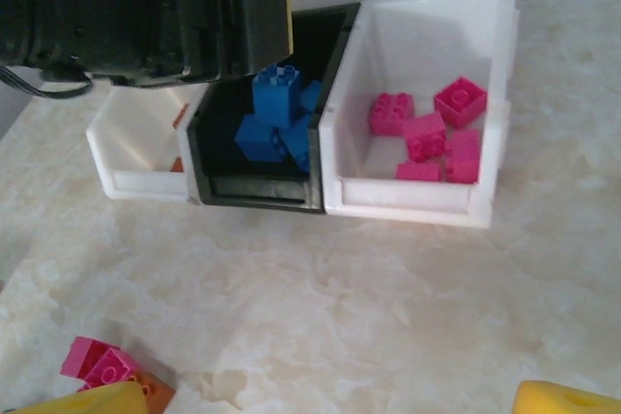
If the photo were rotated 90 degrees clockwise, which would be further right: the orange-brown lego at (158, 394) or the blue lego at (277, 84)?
The blue lego.
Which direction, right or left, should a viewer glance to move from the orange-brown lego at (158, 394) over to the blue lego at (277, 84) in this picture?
Right.
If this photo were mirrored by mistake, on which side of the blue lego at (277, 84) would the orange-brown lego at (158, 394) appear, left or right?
Right.
